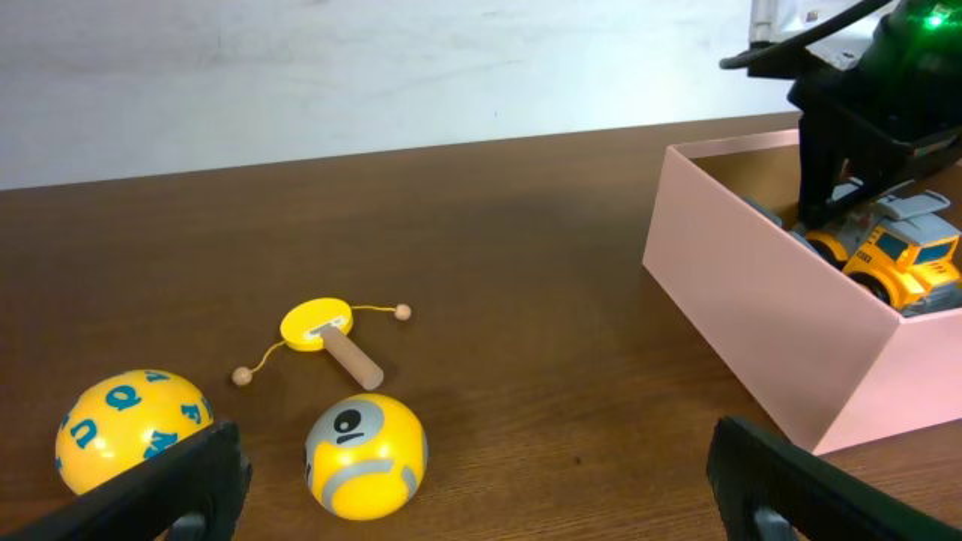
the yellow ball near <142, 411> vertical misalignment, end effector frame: 0.084 meters down
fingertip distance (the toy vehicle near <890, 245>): 0.352 meters
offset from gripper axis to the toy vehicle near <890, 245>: 0.268 meters right / 0.052 meters down
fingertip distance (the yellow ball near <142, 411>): 0.205 meters
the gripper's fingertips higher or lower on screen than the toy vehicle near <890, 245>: lower
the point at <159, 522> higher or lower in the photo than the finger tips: lower
